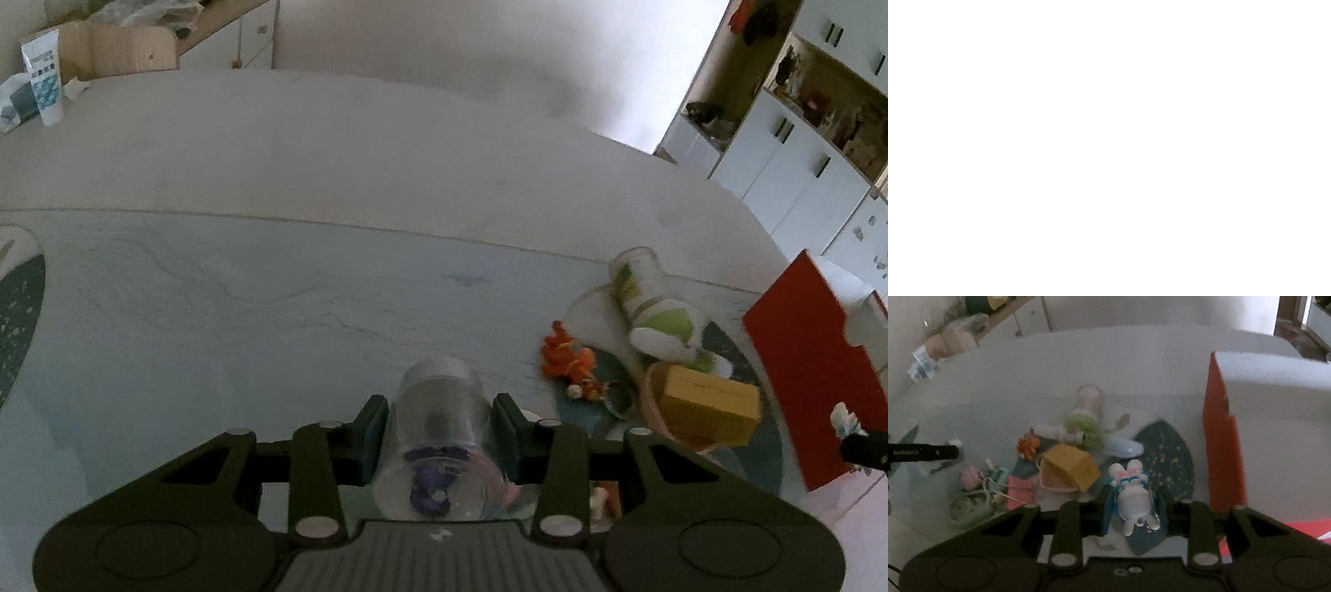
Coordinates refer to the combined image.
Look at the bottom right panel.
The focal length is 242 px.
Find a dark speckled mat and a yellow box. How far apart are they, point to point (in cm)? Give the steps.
Dark speckled mat: pixel (1166, 459), depth: about 30.3 cm
Yellow box: pixel (1072, 466), depth: about 24.5 cm
Difference in the image plane: about 10.6 cm
Depth difference = 30.3 - 24.5 = 5.8 cm
Distance = sqrt(difference in the image plane^2 + depth difference^2) = sqrt(10.6^2 + 5.8^2) = 12.1 cm
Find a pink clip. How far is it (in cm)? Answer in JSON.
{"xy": [1020, 495], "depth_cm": 27.1}
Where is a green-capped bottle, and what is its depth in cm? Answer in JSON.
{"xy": [1084, 414], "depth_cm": 31.7}
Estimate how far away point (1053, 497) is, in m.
0.28
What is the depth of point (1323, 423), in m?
0.31
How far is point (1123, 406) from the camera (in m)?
0.38
